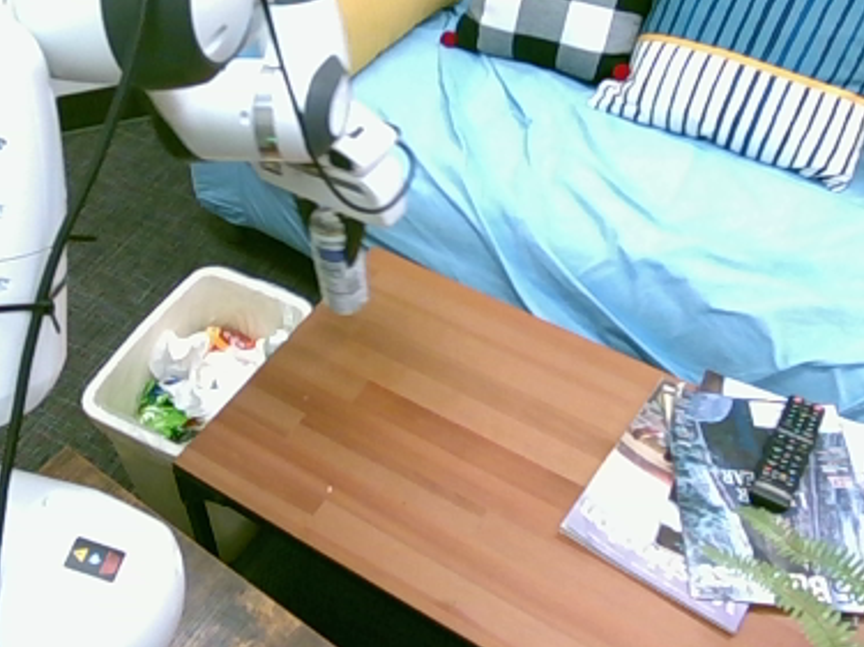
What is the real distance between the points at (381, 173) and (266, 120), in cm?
17.1
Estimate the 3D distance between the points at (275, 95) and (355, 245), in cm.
29.4
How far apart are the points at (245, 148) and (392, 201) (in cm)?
19.5
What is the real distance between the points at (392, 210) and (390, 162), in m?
0.052
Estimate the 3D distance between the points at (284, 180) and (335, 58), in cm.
23.0
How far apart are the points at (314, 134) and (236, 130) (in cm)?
7.2
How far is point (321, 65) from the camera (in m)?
0.836
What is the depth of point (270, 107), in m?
0.823
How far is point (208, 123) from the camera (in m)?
0.837
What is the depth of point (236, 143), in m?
0.846
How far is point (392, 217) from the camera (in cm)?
98.9
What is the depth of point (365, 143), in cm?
94.2
